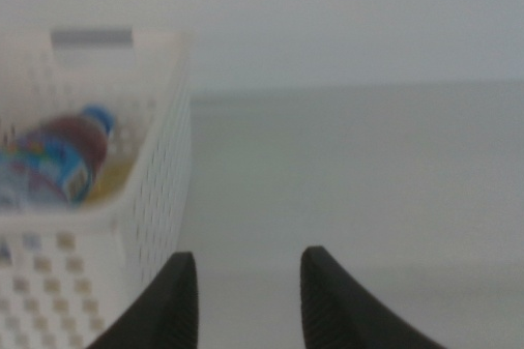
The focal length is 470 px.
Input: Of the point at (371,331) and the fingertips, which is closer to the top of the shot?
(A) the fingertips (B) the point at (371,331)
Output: A
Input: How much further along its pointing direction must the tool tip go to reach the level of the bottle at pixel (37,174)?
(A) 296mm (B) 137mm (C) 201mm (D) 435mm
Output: C
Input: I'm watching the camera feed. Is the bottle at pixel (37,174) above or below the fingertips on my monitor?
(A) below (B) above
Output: B
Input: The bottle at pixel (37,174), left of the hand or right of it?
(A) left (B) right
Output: A
